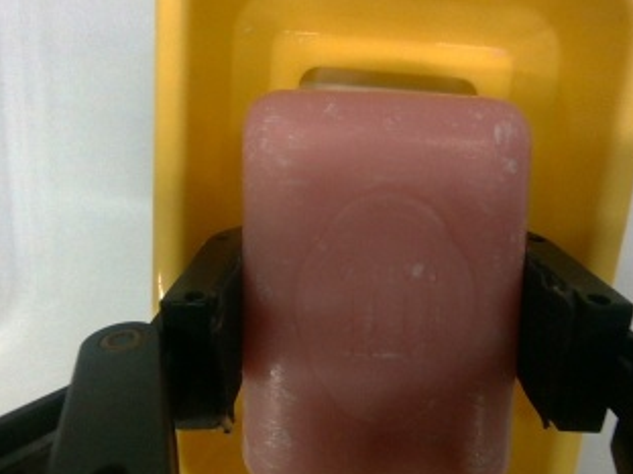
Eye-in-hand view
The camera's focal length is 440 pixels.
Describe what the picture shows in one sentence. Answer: A pink bar of soap with an oval mark on its face sits between two black gripper fingers, over a yellow dish on a white surface.
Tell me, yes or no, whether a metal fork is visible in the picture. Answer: No, there is no metal fork in view.
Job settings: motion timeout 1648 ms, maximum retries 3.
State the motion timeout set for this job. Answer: 1648 ms
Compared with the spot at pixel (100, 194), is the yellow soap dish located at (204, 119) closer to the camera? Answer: Yes
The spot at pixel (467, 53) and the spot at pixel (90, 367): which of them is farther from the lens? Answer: The spot at pixel (467, 53)
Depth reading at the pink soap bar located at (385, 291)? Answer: Approximately 0.073 meters
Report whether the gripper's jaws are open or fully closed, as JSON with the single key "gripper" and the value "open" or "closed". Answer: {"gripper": "open"}
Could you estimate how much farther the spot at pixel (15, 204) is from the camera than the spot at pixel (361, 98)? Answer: Approximately 0.058 meters
